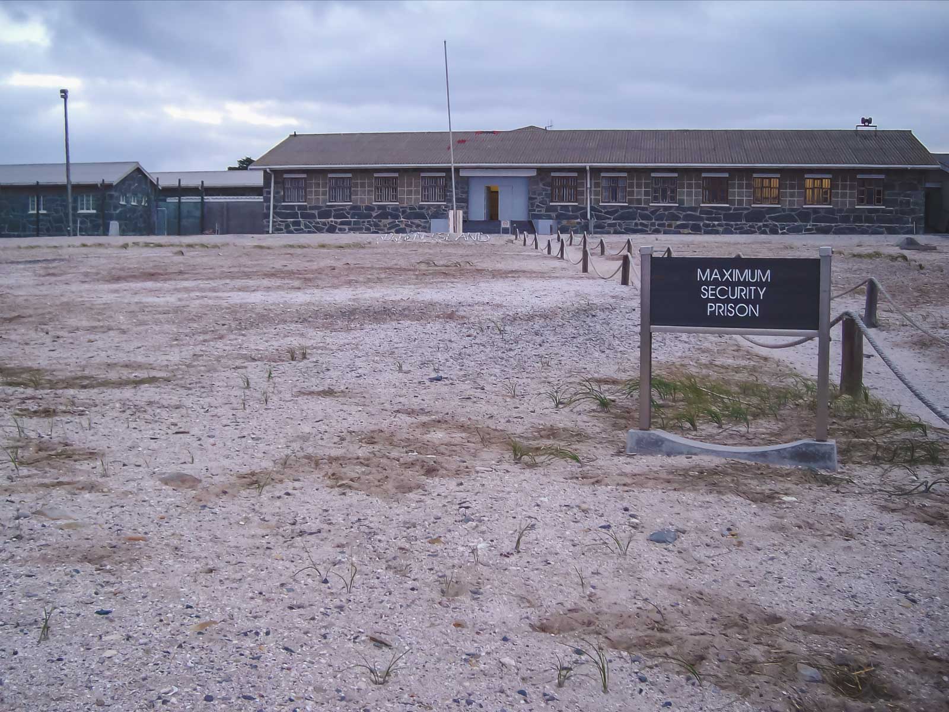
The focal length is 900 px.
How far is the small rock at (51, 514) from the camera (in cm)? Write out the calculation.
Edges: (33, 513), (71, 516)
True size ≈ 18.3 cm
Apparent size = √((71 - 33)² + (516 - 513)²) = 38 px
Depth = focal length · true size / apparent size = 900 · 18.3 / 38 = 433.4 cm
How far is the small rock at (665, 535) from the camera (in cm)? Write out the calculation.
Edges: (648, 535), (678, 537)
True size ≈ 14.1 cm
Apparent size = √((678 - 648)² + (537 - 535)²) = 30 px
Depth = focal length · true size / apparent size = 900 · 14.1 / 30 = 423.0 cm
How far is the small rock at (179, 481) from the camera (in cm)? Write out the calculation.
Edges: (158, 480), (200, 480)
True size ≈ 22.5 cm
Apparent size = 200 - 158 = 42 px
Depth = focal length · true size / apparent size = 900 · 22.5 / 42 = 482.1 cm
